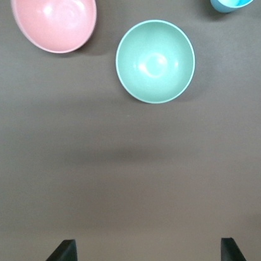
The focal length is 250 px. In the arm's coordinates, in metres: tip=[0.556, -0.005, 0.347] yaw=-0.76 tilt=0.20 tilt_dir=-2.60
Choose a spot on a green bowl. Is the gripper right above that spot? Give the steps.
Green bowl: pixel (155, 61)
Going straight down, the gripper lands at: (167, 128)
Error right in the picture ≈ -0.023 m
Error up in the picture ≈ 0.130 m
Picture right, in the arm's axes = (cos(yaw), sin(yaw)) = (cos(-0.76), sin(-0.76)) = (0.725, -0.689)
Picture up, in the arm's axes = (-sin(yaw), cos(yaw)) = (0.689, 0.725)
Move = error right × picture right + error up × picture up = -0.023 × (0.725, -0.689) + 0.130 × (0.689, 0.725) = (0.073, 0.110) m
Goal = tip + move = (0.556, -0.005) + (0.073, 0.110) = (0.629, 0.105) m
Distance to move = √(0.073² + 0.110²) = 0.132 m
Lined up (within 0.02 m)? 0.132 ≥ 0.02, so no
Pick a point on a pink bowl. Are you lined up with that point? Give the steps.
Pink bowl: pixel (55, 23)
Going straight down, the gripper lands at: (167, 128)
Error right in the picture ≈ -0.204 m
Error up in the picture ≈ 0.198 m
Picture right, in the arm's axes = (cos(yaw), sin(yaw)) = (cos(-0.76), sin(-0.76)) = (0.725, -0.689)
Picture up, in the arm's axes = (-sin(yaw), cos(yaw)) = (0.689, 0.725)
Move = error right × picture right + error up × picture up = -0.204 × (0.725, -0.689) + 0.198 × (0.689, 0.725) = (-0.011, 0.284) m
Goal = tip + move = (0.556, -0.005) + (-0.011, 0.284) = (0.545, 0.279) m
Distance to move = √((-0.011)² + 0.284²) = 0.284 m
Lined up (within 0.02 m)? 0.284 ≥ 0.02, so no
